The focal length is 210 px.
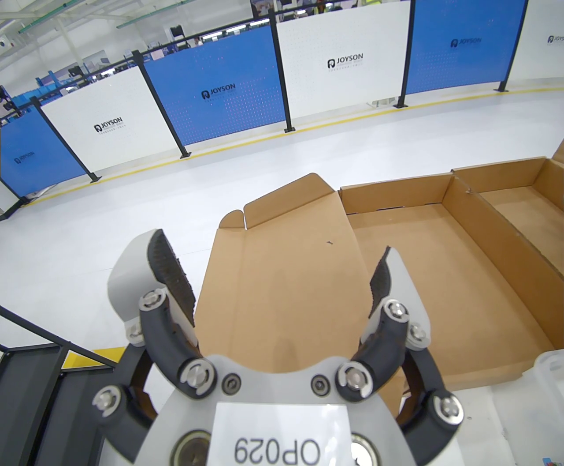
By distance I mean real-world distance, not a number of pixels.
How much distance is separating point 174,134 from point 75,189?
5.250ft

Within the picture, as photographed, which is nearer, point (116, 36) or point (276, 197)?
point (276, 197)

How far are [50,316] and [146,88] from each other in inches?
97.52

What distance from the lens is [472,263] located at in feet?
1.028

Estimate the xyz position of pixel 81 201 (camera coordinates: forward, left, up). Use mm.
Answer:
(2464, 2356, 451)

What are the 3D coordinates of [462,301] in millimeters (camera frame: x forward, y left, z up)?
(278, -262, -88)

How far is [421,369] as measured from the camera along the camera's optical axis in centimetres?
7.3

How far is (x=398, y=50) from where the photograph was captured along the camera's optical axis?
209.7 cm

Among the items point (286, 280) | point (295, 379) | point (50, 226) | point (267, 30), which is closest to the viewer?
point (295, 379)

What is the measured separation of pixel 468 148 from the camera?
5.349 feet

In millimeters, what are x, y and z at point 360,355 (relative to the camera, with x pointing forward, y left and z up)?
(71, -30, -40)

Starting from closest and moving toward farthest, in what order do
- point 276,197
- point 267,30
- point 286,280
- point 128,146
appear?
point 286,280 < point 276,197 < point 267,30 < point 128,146

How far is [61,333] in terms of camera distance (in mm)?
1195

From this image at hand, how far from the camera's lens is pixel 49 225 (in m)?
2.221

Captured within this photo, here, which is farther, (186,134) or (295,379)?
(186,134)

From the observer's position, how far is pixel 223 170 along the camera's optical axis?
7.389 feet

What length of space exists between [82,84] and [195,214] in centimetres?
226.0

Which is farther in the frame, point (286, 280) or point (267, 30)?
point (267, 30)

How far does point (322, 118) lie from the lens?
8.702ft

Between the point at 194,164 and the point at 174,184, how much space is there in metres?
0.414

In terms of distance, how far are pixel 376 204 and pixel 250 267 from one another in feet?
0.911

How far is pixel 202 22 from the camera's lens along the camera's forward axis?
2961 mm

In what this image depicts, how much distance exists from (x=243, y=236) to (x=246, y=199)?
1.407 metres
